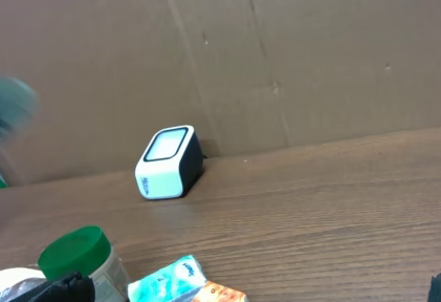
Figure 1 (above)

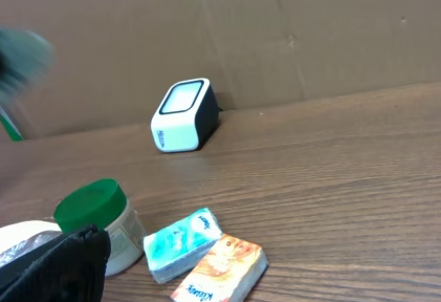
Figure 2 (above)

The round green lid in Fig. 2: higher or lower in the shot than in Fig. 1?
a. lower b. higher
b
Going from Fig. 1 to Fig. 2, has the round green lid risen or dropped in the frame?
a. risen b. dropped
a
